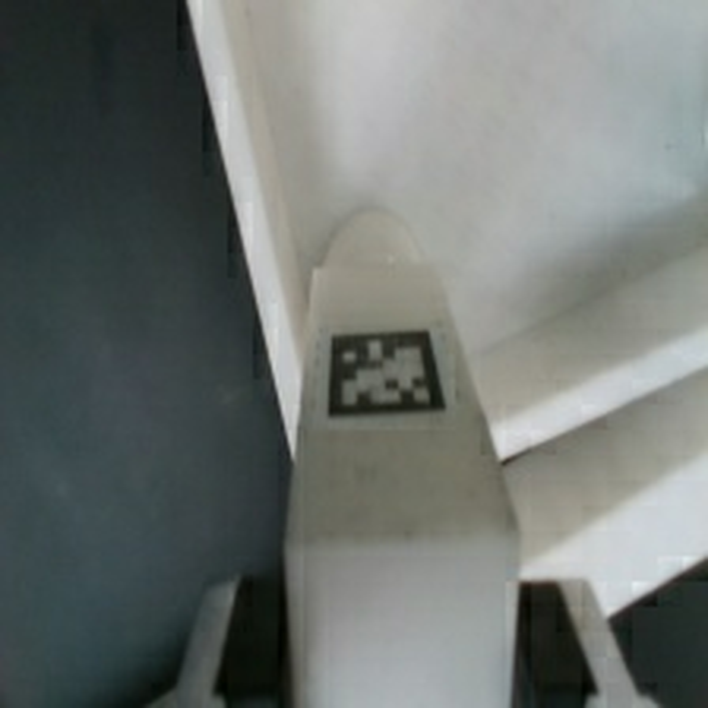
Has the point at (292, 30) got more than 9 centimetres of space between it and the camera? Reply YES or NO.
YES
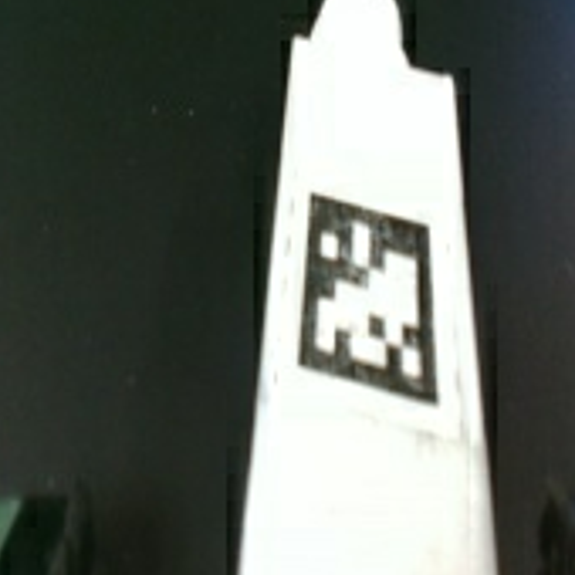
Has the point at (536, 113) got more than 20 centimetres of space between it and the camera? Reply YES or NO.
NO
